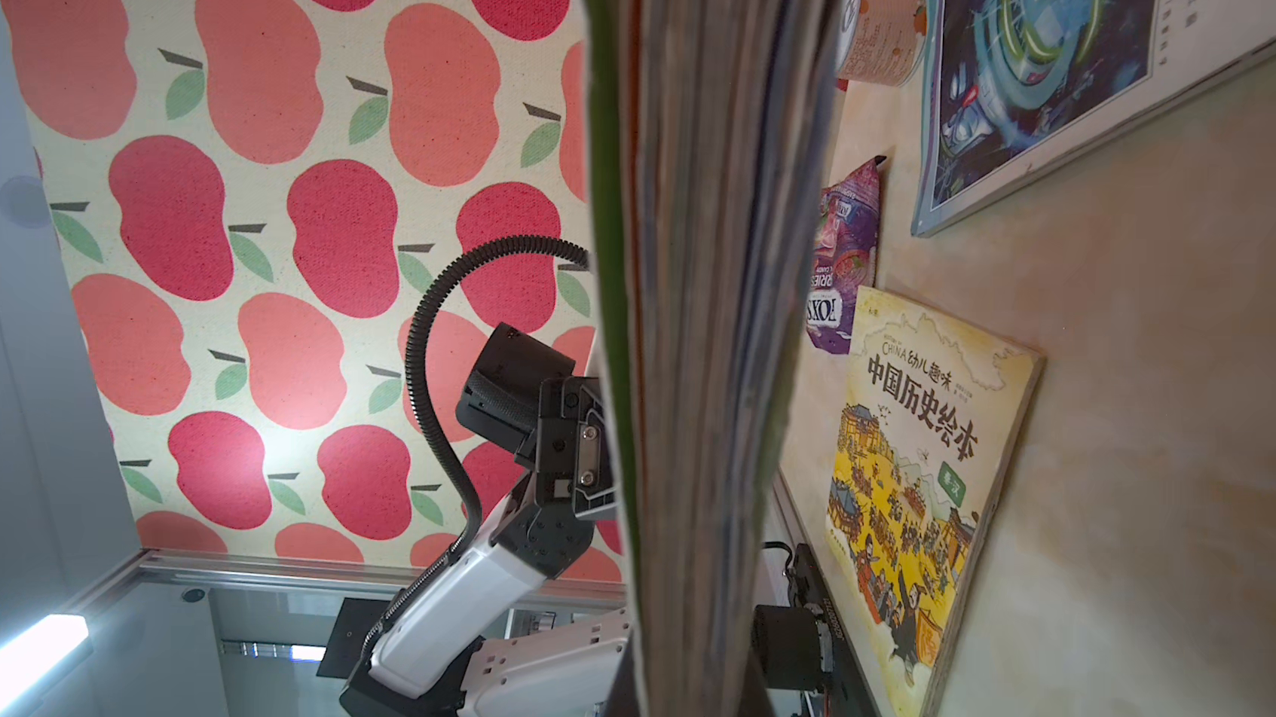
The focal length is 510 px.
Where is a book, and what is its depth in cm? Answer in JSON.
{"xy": [940, 383], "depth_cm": 32.0}
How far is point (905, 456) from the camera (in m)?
0.35
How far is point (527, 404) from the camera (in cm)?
31.9
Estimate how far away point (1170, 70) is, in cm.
19.6
